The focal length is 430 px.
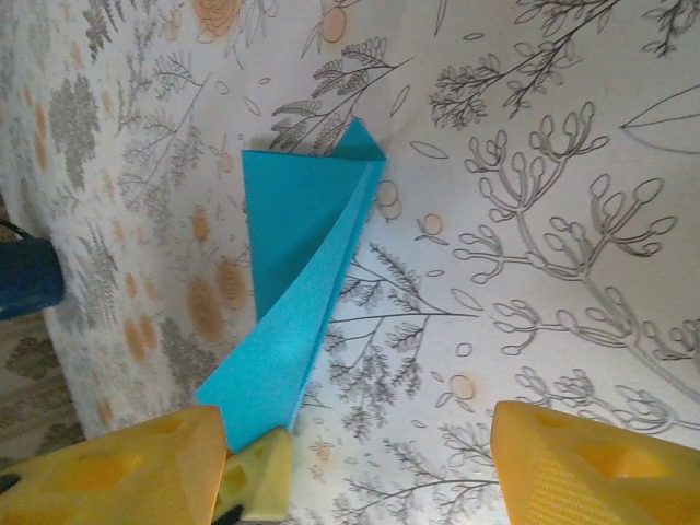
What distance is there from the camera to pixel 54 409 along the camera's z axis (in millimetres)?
652

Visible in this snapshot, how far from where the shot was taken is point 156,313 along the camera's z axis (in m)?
0.31

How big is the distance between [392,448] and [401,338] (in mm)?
51

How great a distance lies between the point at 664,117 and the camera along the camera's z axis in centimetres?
9.0

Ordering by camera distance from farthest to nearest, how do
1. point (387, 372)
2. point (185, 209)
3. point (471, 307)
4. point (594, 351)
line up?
point (185, 209), point (387, 372), point (471, 307), point (594, 351)

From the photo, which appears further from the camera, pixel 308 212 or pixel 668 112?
pixel 308 212

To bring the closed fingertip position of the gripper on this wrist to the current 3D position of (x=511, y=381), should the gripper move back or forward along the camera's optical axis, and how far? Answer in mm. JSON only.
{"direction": "forward", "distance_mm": 36}

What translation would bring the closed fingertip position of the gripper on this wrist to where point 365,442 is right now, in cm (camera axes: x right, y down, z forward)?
(0.4, 4.1, 8.9)

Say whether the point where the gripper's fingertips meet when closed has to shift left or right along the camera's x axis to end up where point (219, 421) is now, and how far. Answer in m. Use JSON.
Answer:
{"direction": "left", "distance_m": 0.030}

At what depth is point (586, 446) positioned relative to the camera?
7.0 centimetres

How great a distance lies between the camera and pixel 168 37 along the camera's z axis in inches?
8.63

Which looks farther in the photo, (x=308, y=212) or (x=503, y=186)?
(x=308, y=212)

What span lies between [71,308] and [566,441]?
1.846 ft

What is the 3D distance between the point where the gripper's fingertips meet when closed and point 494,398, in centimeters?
6.0

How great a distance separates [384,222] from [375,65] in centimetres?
5.1

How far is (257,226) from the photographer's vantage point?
0.615 feet

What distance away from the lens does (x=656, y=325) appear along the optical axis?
0.327ft

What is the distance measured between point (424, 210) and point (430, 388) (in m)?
0.06

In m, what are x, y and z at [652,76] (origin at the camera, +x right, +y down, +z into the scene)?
(0.064, -0.040, 0.090)

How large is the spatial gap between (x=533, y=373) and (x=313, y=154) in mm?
108

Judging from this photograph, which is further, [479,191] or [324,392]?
[324,392]

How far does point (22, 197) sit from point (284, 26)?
556mm

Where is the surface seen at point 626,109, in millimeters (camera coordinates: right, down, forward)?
(61, -34, 95)

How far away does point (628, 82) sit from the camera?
0.306 feet

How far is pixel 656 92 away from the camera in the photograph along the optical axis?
9.0 centimetres

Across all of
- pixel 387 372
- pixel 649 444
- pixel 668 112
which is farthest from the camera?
pixel 387 372

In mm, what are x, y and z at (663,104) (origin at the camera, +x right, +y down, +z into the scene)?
(66, -34, 90)
